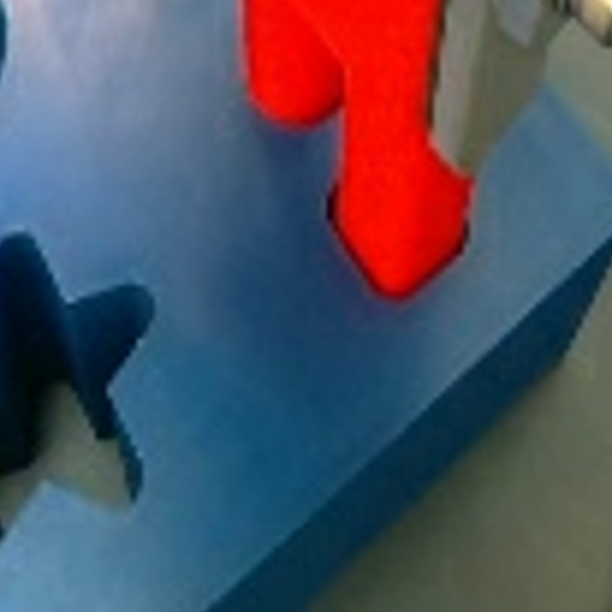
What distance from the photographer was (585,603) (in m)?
0.208

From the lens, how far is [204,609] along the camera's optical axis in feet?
0.497

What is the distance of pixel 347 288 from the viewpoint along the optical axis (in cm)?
17.1

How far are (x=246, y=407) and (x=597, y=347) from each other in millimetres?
106

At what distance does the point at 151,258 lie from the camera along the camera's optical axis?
0.171 metres

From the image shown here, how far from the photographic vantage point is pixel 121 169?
178 millimetres

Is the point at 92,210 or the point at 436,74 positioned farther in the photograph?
the point at 92,210

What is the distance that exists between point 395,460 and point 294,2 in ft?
0.216

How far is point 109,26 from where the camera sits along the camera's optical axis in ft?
0.626

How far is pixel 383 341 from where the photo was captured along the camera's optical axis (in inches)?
6.63

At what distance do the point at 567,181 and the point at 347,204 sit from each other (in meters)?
0.048

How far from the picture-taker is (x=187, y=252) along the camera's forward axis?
0.172 meters

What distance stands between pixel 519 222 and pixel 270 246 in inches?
1.91

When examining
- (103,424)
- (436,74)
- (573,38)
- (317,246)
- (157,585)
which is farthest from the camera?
(573,38)

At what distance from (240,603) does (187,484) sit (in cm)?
1.8

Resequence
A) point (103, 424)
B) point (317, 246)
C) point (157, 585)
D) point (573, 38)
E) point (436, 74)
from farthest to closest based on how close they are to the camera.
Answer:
point (573, 38), point (103, 424), point (317, 246), point (157, 585), point (436, 74)

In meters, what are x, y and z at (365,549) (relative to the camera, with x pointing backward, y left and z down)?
(-0.207, -0.013, 0.039)

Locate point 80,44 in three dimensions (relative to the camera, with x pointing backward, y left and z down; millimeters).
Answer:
(-189, 47, -41)

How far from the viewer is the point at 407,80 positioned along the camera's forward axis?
13.3 cm

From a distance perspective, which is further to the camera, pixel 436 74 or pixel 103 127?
pixel 103 127

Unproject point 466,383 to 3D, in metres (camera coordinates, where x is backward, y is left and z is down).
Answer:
(-0.174, -0.029, 0.010)

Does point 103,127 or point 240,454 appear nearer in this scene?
point 240,454

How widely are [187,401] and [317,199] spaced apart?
0.128 ft
